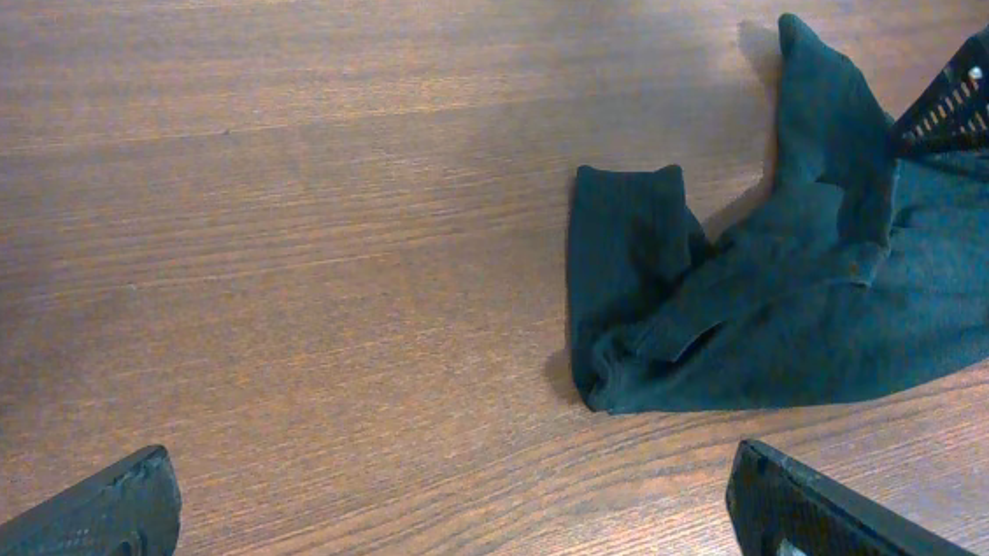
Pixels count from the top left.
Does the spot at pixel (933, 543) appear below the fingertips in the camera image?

Yes.

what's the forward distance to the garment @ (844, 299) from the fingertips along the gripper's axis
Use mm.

I'd say 242 millimetres.

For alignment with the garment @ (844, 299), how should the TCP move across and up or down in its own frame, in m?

The gripper should go 0.244 metres right and 0.099 metres down.

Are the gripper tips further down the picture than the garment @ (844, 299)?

Yes.

